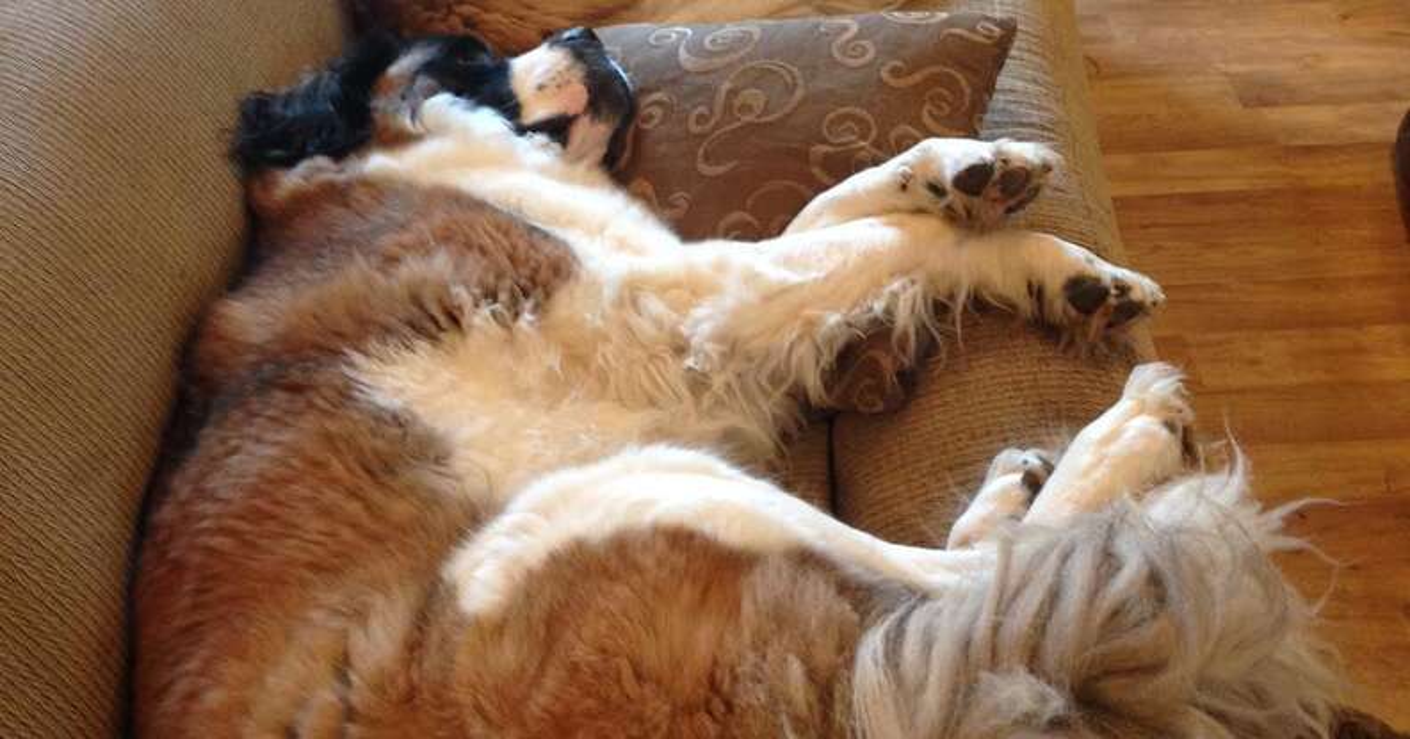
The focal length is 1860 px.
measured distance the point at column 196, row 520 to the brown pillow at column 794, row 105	0.6 m
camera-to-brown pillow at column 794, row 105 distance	1.5 m
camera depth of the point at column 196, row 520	1.3 m
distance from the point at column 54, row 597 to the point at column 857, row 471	0.6 m
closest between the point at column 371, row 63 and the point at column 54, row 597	the point at column 54, row 597
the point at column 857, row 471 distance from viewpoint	1.4 m
